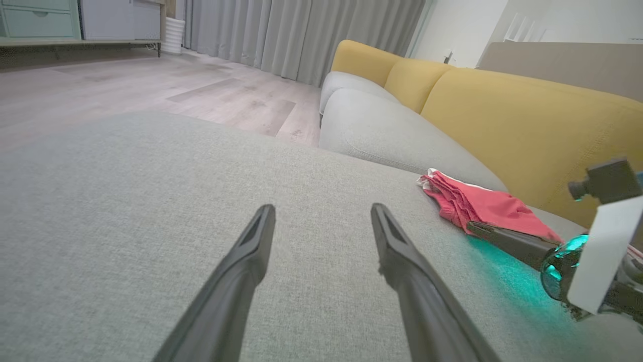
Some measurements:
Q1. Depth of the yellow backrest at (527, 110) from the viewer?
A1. Around 0.81 metres

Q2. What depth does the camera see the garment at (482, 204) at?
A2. Around 0.33 metres

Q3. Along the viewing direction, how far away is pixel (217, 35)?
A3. Around 3.28 metres

